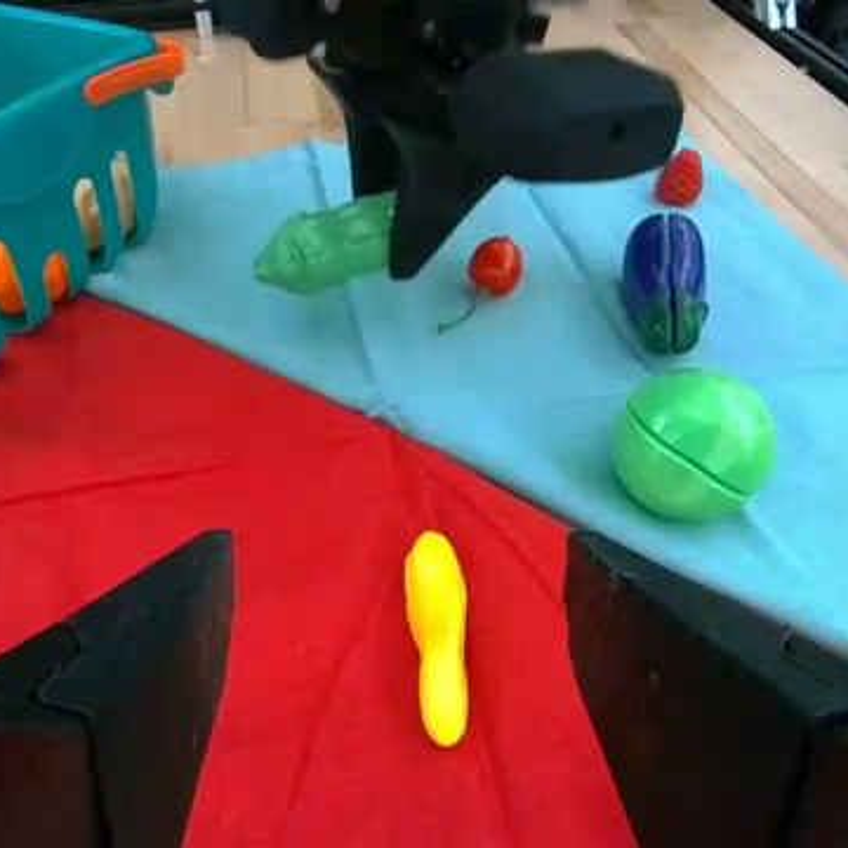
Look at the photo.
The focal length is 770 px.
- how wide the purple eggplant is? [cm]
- Around 3.4 cm
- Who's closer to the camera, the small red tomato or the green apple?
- The green apple
